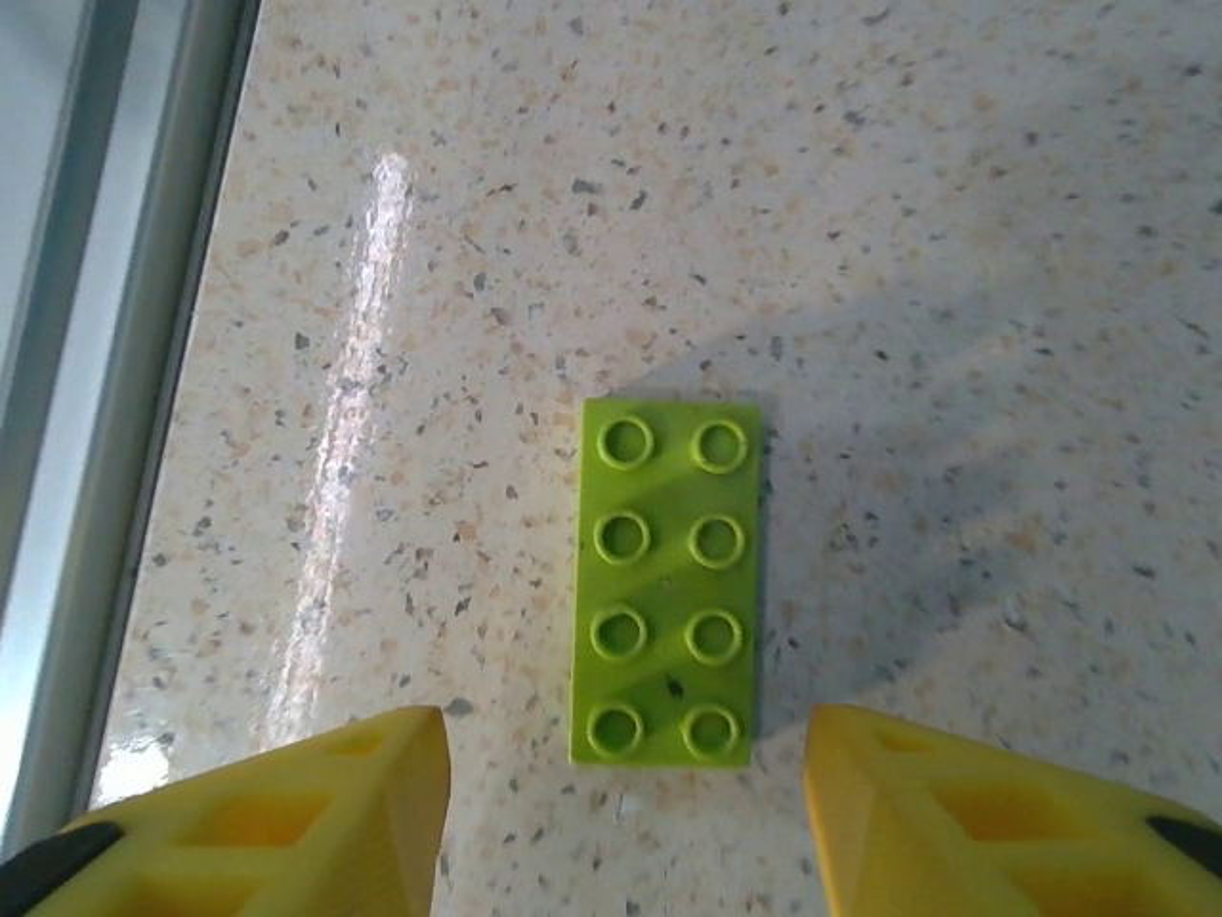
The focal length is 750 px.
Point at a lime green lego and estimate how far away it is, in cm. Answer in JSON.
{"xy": [669, 516], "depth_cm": 12.7}
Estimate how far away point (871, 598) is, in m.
0.139
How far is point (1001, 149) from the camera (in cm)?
14.4
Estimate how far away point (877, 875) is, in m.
0.070
